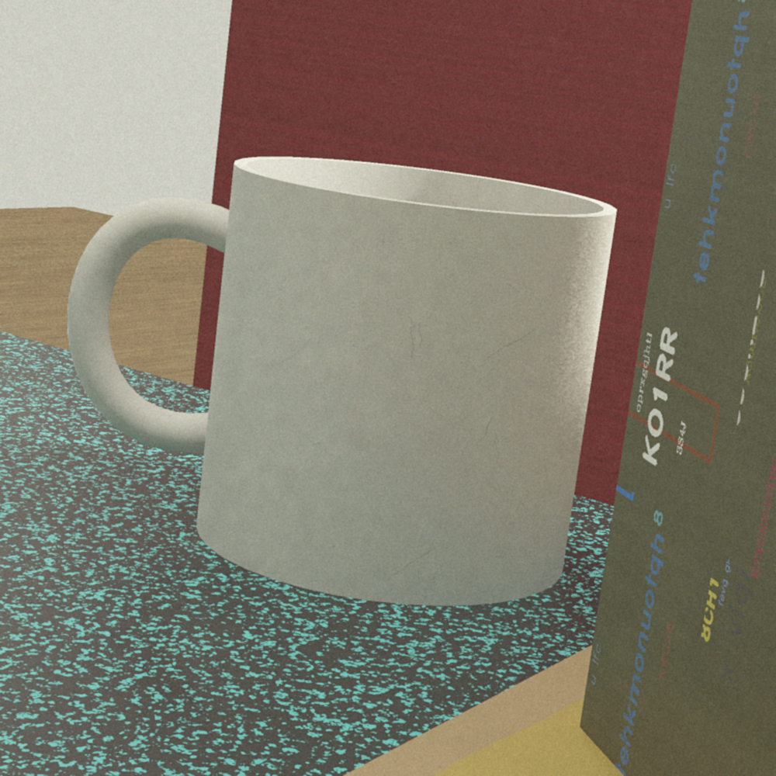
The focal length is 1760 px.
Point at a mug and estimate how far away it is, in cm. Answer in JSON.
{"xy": [375, 373], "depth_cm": 37.9}
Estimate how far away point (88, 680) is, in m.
0.33
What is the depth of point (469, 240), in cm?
37.3
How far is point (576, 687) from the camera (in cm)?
34.5
